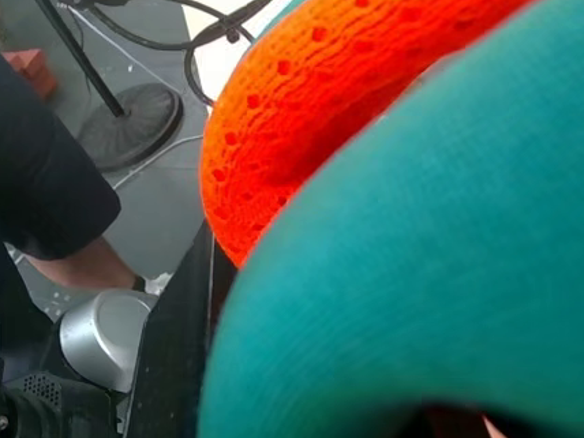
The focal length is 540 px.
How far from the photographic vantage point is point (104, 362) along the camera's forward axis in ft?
1.330

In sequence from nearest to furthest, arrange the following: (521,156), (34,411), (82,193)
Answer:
1. (521,156)
2. (34,411)
3. (82,193)

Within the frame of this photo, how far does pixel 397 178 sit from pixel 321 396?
2.3cm

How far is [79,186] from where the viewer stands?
736 millimetres

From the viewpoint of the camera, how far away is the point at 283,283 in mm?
54

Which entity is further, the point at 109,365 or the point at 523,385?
the point at 109,365

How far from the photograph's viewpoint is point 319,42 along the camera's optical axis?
0.180 feet

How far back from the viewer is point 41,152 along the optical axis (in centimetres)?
67.3

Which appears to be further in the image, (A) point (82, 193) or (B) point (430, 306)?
(A) point (82, 193)

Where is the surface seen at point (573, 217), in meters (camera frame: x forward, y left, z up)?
(0.047, -0.023, 0.000)

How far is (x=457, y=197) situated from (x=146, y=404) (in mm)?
40

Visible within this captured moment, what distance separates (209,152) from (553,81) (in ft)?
0.120

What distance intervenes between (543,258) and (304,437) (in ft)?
0.093

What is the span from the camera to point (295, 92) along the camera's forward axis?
0.057 meters

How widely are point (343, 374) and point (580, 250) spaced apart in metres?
0.024

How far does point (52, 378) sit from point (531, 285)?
1.228 ft

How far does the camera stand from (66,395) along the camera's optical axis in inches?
13.81

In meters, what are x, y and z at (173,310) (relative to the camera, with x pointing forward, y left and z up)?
(0.066, 0.015, -0.011)

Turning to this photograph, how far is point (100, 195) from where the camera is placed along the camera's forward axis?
0.774 m

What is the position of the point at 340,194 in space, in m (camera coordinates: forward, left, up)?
(0.052, -0.005, 0.002)

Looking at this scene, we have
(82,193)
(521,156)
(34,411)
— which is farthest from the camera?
(82,193)

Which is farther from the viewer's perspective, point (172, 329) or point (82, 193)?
point (82, 193)

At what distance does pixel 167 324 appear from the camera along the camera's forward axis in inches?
2.57
